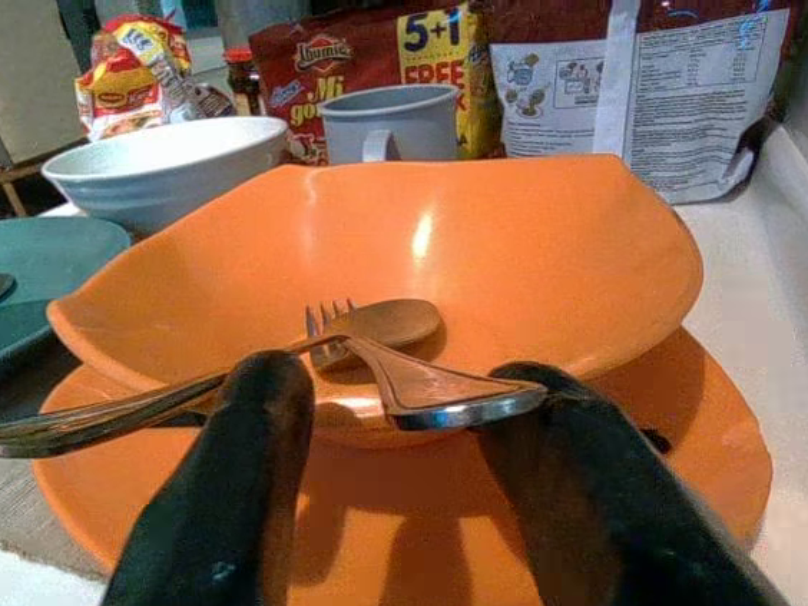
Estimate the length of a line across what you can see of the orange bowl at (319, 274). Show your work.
Real size: about 17.8 cm
Opposite edges: (89, 281), (701, 263)
Size in pixels = sqrt((701 - 89)^2 + (281 - 263)^2) = 612 px
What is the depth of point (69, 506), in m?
0.166
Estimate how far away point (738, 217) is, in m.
0.300
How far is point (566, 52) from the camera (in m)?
0.314
